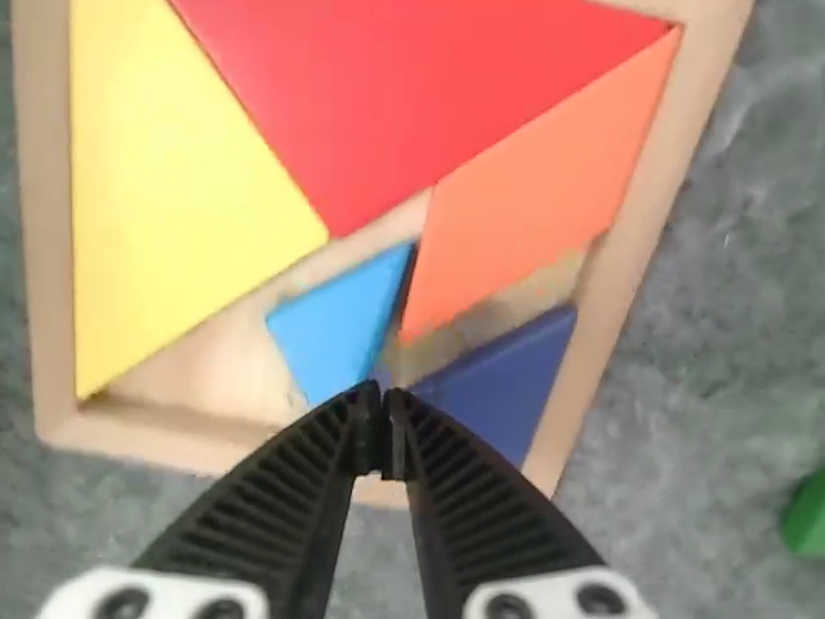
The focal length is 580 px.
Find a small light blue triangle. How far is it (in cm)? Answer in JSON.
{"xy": [337, 324], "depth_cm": 12.6}
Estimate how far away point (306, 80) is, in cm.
11.0
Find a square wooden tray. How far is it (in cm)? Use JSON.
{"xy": [616, 267], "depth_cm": 12.4}
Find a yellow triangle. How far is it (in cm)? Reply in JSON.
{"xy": [169, 194], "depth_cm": 11.9}
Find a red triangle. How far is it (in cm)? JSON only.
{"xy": [401, 90], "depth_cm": 11.1}
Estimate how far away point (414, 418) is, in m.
0.116
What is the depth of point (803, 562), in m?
0.163
